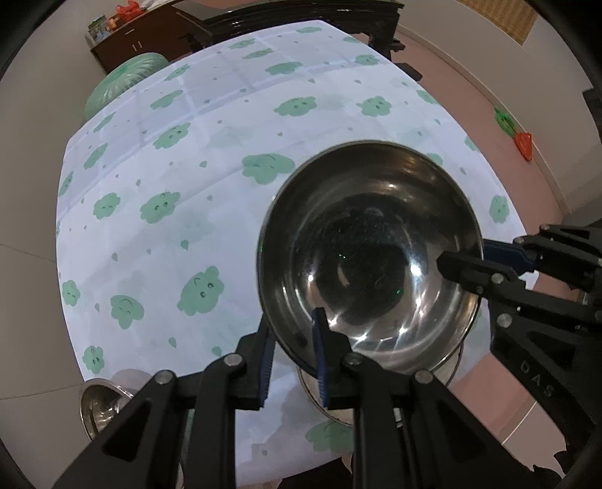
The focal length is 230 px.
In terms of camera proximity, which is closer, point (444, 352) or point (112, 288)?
point (444, 352)

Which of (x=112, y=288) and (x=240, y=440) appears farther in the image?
(x=112, y=288)

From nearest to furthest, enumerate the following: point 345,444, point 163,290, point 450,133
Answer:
point 345,444, point 163,290, point 450,133

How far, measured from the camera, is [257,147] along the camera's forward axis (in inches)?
11.17

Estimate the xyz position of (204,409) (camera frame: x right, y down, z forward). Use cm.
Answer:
(-2.6, 4.3, 5.1)

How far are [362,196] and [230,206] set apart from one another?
0.183 metres

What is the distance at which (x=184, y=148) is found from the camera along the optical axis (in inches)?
11.38

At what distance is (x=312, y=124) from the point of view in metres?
0.290

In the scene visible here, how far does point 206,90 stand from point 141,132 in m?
0.141

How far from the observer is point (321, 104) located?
0.979 ft

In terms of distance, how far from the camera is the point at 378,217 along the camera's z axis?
0.136m

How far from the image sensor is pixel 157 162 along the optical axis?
28.6 centimetres

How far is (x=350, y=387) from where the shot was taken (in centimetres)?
6.9

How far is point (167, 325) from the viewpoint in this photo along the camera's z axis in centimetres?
24.0

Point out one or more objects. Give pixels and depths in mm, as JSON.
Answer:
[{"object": "cloud-print tablecloth", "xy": [188, 196], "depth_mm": 271}]

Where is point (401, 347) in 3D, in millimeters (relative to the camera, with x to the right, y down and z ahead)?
(65, 54, 121)

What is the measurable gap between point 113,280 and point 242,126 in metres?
0.291

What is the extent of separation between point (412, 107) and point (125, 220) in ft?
1.628
